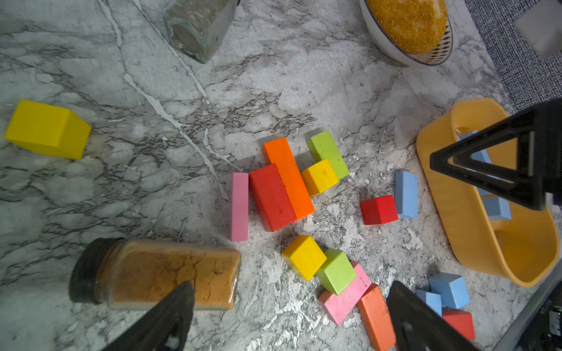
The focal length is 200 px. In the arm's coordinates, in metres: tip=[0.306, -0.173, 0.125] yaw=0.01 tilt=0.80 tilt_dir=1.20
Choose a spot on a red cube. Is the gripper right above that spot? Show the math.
Red cube: at (378, 210)
Where the gripper would land: (247, 261)
Offset right in the image ≈ 0.145 m
Offset up in the image ≈ 0.050 m
Image right, in the arm's axes = (cos(yaw), sin(yaw)) = (cos(0.01), sin(0.01)) = (1.000, 0.010)
Image up, in the arm's axes = (-sin(yaw), cos(yaw)) = (-0.010, 1.000)
Move = offset right × image right + offset up × image up = 0.145 × (1.000, 0.010) + 0.050 × (-0.010, 1.000) = (0.144, 0.051) m
Goal = tip + move = (0.306, -0.173) + (0.144, 0.051) = (0.450, -0.122) m
Distance to move = √(0.144² + 0.051²) = 0.153 m
Lined up (within 0.02 m)? 0.153 ≥ 0.02, so no
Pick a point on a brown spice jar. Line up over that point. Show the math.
Brown spice jar: at (158, 273)
Where the gripper would land: (247, 261)
Offset right in the image ≈ -0.070 m
Offset up in the image ≈ 0.000 m
Image right, in the arm's axes = (cos(yaw), sin(yaw)) = (cos(0.01), sin(0.01)) = (1.000, 0.010)
Image up, in the arm's axes = (-sin(yaw), cos(yaw)) = (-0.010, 1.000)
Move = offset right × image right + offset up × image up = -0.070 × (1.000, 0.010) + 0.000 × (-0.010, 1.000) = (-0.070, -0.001) m
Goal = tip + move = (0.306, -0.173) + (-0.070, -0.001) = (0.236, -0.174) m
Distance to move = √((-0.070)² + (-0.001)²) = 0.070 m
Lined up before the move (within 0.02 m)? 0.070 ≥ 0.02, so no
